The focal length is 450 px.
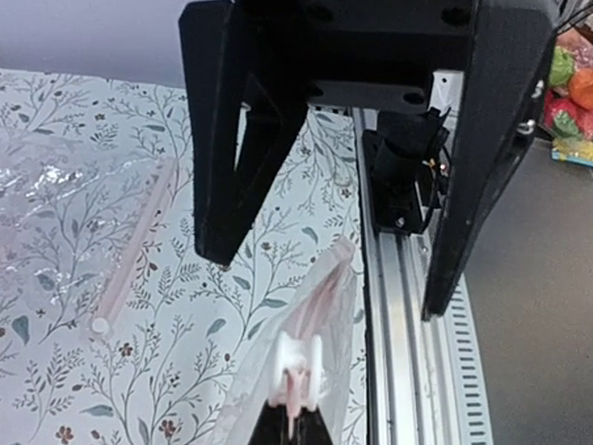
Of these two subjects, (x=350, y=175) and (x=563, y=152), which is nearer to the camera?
(x=350, y=175)

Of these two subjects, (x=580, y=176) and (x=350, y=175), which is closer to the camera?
(x=350, y=175)

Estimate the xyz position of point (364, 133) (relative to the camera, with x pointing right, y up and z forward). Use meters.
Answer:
(0.105, 0.137, 0.678)

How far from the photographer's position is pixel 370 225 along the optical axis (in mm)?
568

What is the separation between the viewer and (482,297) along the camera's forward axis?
0.52 m

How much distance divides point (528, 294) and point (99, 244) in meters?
0.54

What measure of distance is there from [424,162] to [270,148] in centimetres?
42.1

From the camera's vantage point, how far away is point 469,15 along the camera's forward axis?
10.6cm

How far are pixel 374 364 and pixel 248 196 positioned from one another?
1.145 feet

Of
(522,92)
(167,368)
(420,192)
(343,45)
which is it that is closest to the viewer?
(522,92)

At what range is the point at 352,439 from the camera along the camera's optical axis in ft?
1.28

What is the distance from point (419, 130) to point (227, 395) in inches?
14.14

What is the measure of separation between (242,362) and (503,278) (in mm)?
352

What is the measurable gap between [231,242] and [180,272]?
35.2 centimetres

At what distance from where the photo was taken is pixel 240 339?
439 mm

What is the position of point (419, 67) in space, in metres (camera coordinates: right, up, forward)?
(0.043, 0.053, 0.145)

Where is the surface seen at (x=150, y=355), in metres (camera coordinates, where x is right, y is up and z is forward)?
(-0.141, -0.131, 0.409)

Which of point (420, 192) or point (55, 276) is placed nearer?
point (55, 276)

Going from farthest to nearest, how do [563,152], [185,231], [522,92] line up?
[563,152] > [185,231] > [522,92]

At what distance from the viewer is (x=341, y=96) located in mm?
162

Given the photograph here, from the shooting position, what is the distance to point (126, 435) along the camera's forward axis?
35.4 centimetres

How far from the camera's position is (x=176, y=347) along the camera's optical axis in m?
0.42

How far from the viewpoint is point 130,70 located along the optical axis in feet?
2.40
